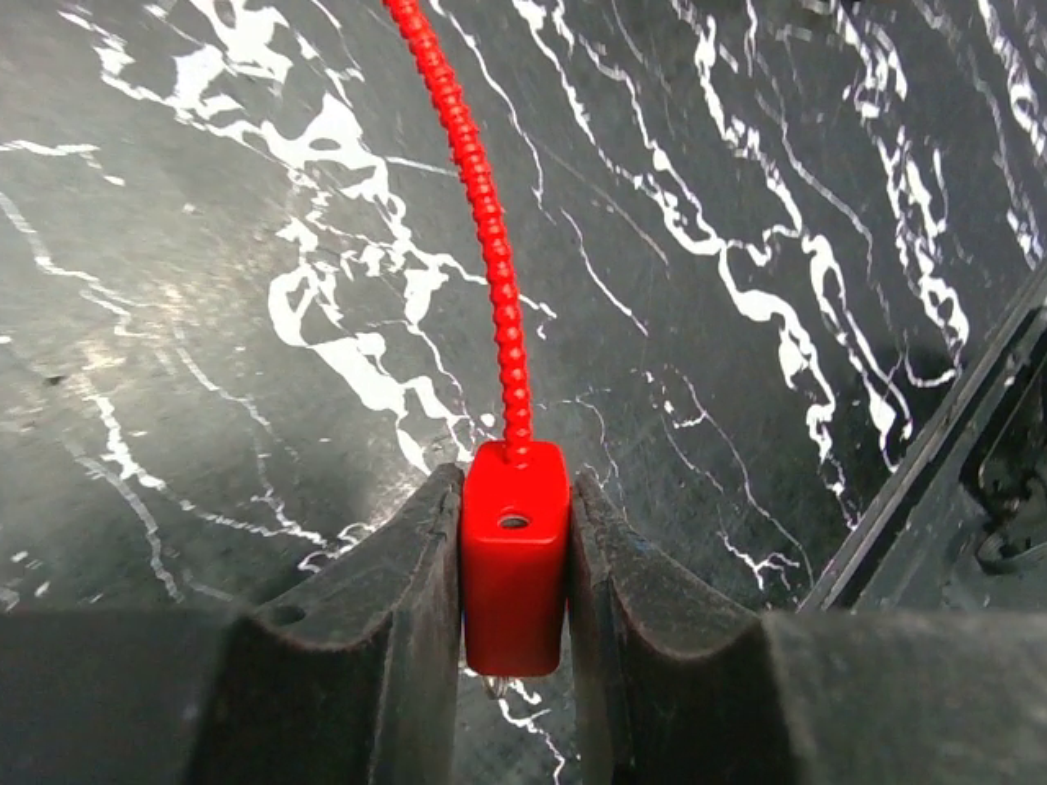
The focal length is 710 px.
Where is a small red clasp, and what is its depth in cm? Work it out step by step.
Pixel: (512, 494)
Edge pixels: (511, 676), (516, 465)
Span in the image = sqrt((516 - 511)**2 + (676 - 465)**2) = 211 px
True span ~ 3.7 cm
Distance from the camera = focal length * true span / span in the image = 710 * 3.7 / 211 = 12.5 cm
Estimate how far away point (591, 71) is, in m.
0.255
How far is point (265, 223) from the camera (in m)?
0.195
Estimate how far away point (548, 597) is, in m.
0.117
